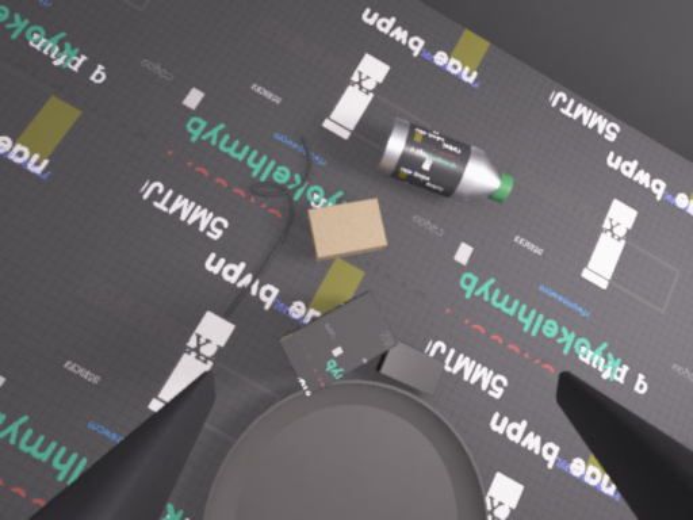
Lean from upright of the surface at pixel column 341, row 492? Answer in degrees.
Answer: 90
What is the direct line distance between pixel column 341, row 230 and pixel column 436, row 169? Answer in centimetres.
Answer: 11.5
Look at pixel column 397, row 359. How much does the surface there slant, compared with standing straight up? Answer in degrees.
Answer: 90
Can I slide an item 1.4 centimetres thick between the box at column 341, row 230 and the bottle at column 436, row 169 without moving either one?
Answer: Yes.
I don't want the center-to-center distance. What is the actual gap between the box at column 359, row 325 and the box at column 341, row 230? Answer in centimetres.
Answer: 4.6
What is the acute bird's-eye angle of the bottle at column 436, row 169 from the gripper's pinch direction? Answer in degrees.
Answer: 19
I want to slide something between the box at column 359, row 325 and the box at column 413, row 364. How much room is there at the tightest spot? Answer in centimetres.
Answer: 1.7
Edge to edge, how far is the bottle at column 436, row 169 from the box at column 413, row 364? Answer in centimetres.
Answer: 16.2
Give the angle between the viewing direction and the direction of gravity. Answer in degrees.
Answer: 11
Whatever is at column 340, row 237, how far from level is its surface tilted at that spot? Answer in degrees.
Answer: 0
